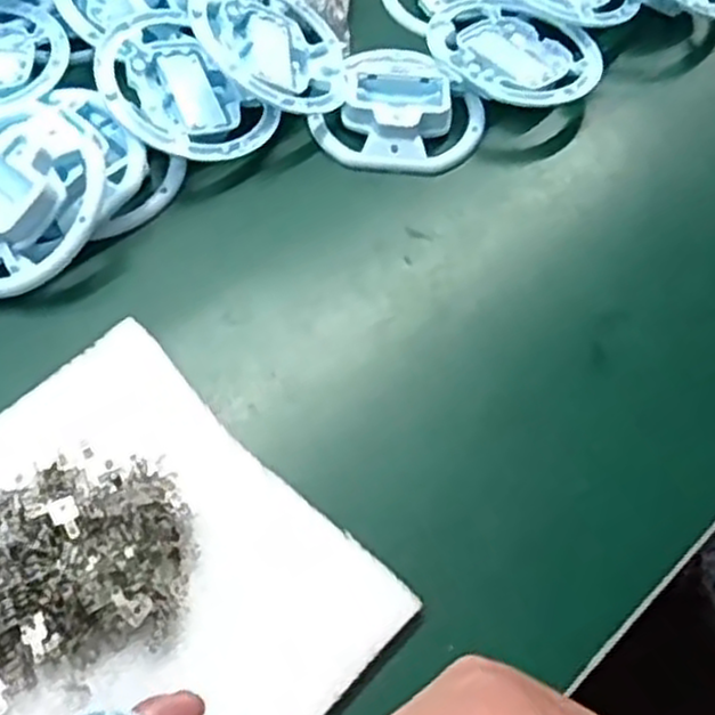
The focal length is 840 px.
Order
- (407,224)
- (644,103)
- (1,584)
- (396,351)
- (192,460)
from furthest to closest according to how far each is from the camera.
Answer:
1. (644,103)
2. (407,224)
3. (396,351)
4. (192,460)
5. (1,584)

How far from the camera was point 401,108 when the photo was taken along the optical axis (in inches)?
19.04

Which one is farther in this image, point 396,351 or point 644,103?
point 644,103

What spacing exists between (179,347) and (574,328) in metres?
0.200

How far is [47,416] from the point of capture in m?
0.378

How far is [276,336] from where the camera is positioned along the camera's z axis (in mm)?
420

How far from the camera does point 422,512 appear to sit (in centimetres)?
37.5

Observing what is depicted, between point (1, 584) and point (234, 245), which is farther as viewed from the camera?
point (234, 245)

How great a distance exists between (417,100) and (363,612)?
11.38 inches

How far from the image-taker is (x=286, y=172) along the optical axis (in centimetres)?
48.4

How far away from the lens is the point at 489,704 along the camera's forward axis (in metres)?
0.233

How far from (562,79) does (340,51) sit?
0.462 feet

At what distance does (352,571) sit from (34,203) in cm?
23.2

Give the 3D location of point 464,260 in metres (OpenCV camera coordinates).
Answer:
(0.057, -0.052, 0.447)

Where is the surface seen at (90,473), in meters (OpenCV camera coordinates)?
(-0.114, 0.049, 0.364)

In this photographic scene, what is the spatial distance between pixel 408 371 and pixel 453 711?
20.1 cm

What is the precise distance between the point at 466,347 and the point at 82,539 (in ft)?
0.655

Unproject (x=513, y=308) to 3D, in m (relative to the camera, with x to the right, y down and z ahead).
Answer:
(0.080, -0.026, 0.436)

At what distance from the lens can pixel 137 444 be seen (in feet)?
1.229

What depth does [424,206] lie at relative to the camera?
18.52 inches

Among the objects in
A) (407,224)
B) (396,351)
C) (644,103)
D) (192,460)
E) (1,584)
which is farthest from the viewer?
(644,103)

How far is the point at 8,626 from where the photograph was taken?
12.80 inches

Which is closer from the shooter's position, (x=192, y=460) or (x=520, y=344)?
(x=192, y=460)
